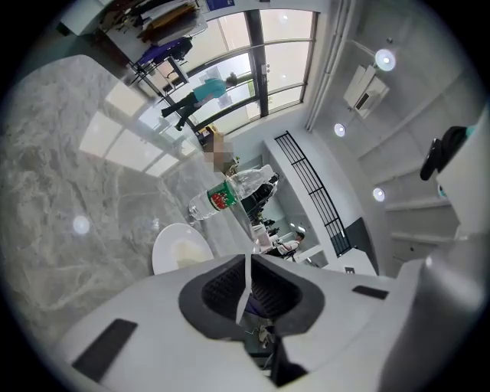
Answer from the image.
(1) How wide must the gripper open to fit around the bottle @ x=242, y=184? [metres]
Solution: 0.061 metres
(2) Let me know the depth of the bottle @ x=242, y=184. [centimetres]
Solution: 28.2 centimetres
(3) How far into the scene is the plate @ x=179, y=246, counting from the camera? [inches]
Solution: 8.2 inches
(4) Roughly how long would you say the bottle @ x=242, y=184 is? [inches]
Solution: 9.4 inches
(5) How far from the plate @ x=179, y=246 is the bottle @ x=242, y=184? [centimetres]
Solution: 19.9 centimetres
